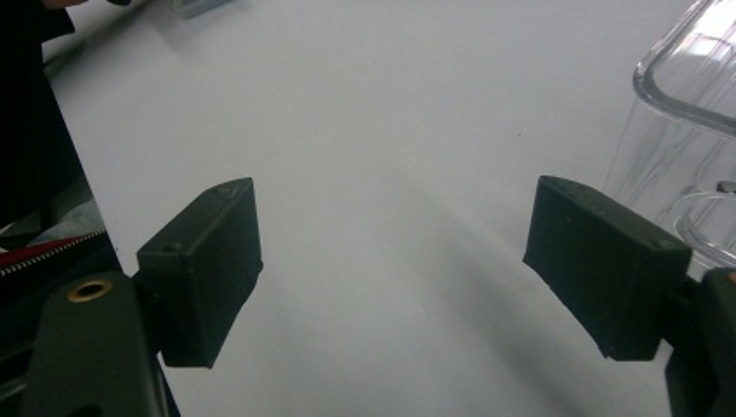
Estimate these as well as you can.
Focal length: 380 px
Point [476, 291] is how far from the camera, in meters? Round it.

~0.14 m

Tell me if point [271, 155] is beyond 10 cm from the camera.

yes

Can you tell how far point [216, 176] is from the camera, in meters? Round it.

~0.22 m

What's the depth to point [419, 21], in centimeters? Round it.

~23 cm

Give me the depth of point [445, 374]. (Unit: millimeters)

~131 mm

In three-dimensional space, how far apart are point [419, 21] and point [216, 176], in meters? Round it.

~0.15 m

